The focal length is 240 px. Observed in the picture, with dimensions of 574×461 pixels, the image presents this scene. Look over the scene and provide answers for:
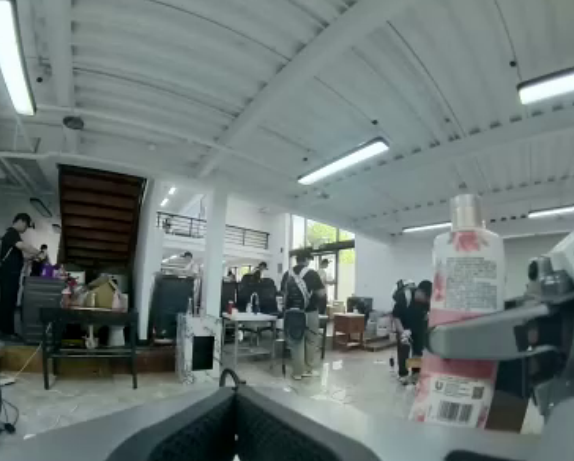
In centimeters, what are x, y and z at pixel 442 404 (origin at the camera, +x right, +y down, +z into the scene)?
(13.9, 13.7, 15.6)

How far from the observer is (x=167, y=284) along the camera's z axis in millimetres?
2816

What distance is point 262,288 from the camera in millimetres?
4153

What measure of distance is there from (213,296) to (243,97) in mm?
2365

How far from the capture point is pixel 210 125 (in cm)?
239.9

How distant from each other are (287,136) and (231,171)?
1.101 meters

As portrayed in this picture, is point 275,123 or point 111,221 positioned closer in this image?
point 275,123

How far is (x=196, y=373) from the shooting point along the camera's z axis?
221.0 cm

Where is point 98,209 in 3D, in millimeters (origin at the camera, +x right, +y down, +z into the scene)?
(-2862, -449, 3001)

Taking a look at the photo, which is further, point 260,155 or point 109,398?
point 260,155

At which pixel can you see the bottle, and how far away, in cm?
(458,305), 17.8 cm

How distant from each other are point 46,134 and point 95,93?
104.6cm

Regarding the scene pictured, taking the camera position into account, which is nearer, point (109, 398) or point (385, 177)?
point (109, 398)

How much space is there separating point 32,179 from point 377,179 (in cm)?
505.6

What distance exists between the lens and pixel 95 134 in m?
2.151

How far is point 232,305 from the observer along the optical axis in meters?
3.258

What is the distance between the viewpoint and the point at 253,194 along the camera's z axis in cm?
377.1

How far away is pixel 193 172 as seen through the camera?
10.204 feet
